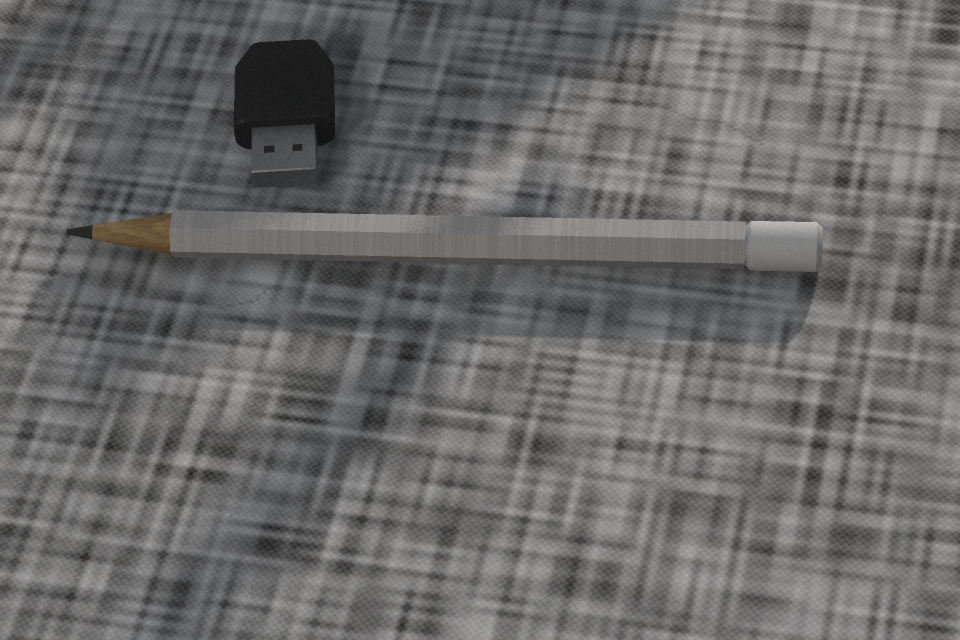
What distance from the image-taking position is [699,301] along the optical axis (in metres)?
0.600

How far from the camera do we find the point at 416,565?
562mm

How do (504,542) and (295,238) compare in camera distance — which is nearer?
(504,542)

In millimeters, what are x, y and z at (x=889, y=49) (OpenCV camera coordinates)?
(79, -52, 642)

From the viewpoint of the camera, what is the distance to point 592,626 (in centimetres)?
55.1

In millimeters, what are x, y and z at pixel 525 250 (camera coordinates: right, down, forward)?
(8, -13, 602)

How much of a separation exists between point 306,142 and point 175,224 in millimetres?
32

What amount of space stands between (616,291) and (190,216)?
7.9 cm

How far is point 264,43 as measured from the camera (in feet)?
2.104

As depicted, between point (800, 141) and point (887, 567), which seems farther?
point (800, 141)

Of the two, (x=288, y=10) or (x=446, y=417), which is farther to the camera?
(x=288, y=10)

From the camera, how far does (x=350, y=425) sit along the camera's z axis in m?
0.584

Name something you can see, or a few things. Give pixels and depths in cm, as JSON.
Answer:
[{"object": "plug", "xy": [284, 110], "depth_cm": 62.7}]

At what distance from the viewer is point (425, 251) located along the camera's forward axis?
60.4 cm

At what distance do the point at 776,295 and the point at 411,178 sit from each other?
7.4 centimetres

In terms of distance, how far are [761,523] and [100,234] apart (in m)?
0.135

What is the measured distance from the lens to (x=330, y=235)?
60.5 cm

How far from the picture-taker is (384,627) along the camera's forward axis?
0.553 meters
